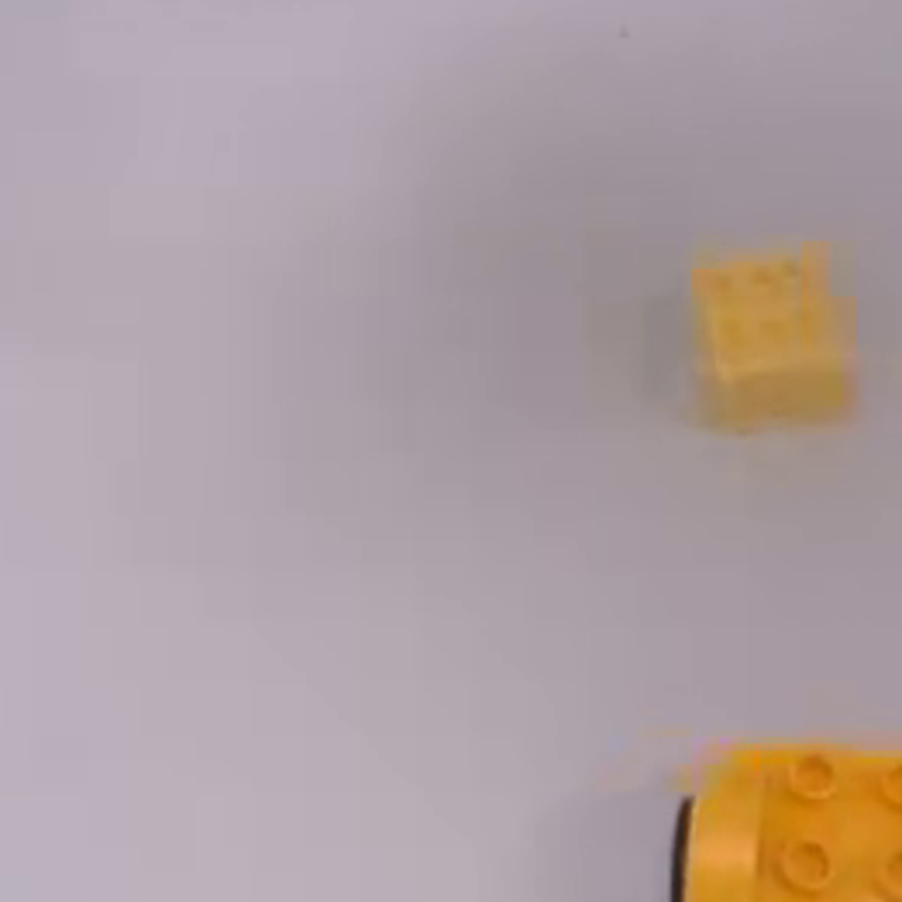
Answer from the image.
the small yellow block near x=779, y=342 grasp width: 1.4 inches
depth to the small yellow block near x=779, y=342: 11.5 inches
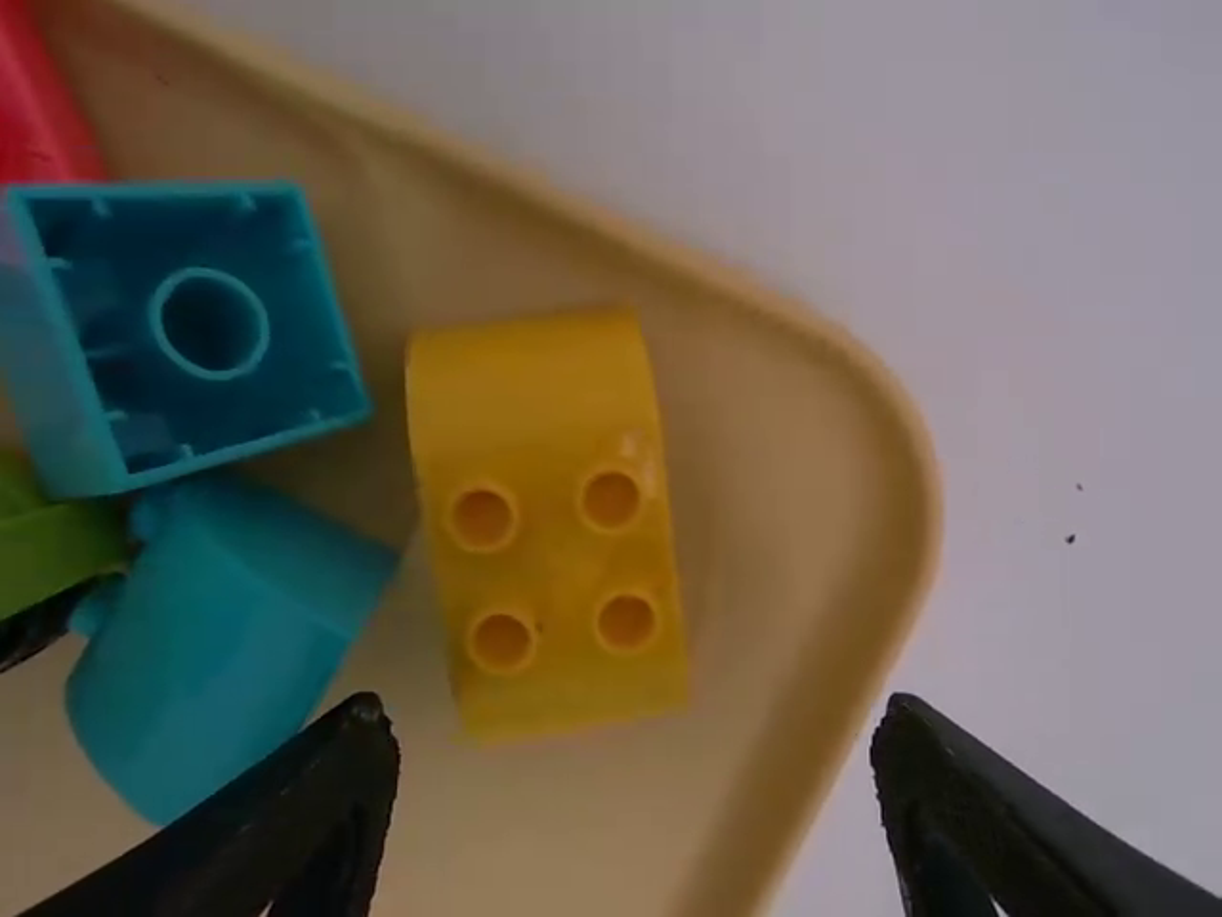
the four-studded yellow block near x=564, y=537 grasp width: 1.2 inches
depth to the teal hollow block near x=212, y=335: 3.7 inches
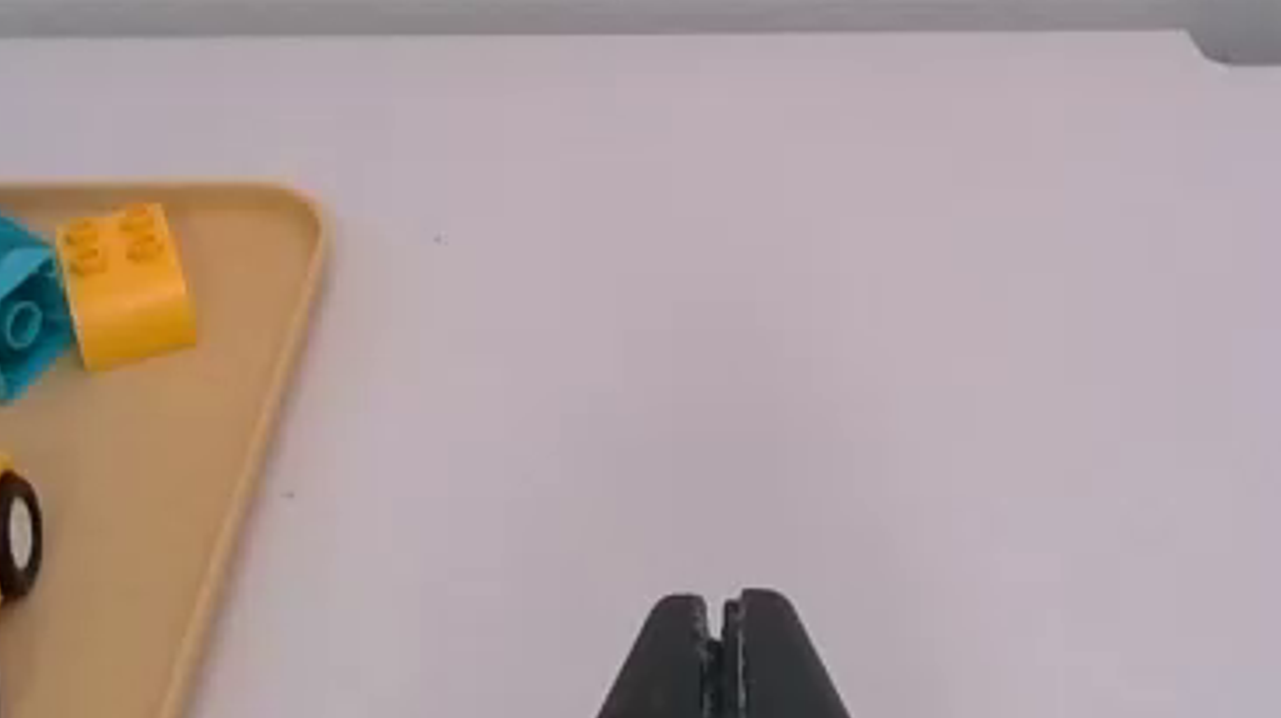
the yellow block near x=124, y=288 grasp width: 1.2 inches
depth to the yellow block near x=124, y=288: 15.2 inches
